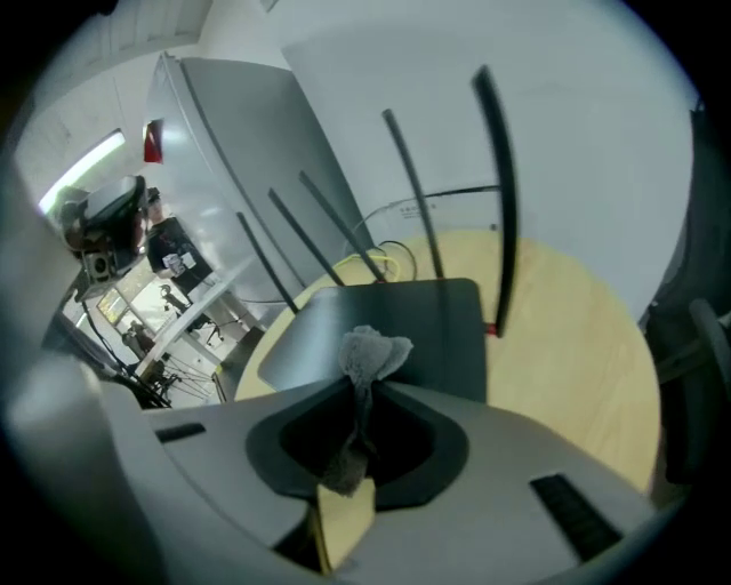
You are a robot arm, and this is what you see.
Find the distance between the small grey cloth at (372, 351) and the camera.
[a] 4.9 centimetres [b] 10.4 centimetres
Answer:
[b]
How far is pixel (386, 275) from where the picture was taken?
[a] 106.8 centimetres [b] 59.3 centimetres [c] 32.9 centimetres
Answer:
[c]
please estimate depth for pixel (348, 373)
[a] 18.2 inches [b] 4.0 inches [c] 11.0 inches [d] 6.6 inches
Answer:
[b]
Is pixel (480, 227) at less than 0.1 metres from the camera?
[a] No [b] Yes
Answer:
[a]
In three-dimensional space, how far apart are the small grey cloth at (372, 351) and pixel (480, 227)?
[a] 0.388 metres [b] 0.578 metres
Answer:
[a]
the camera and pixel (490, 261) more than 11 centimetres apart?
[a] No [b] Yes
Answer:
[b]
